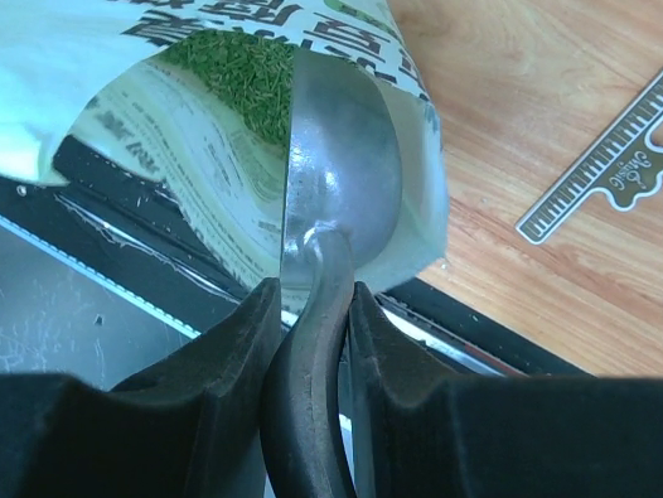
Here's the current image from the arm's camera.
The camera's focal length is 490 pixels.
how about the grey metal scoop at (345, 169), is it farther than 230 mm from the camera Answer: no
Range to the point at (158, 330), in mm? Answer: 471 mm
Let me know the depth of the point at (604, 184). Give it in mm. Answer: 311 mm
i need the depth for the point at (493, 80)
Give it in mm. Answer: 315 mm
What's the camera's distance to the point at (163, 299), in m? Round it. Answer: 0.45 m
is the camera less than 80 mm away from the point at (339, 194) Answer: no
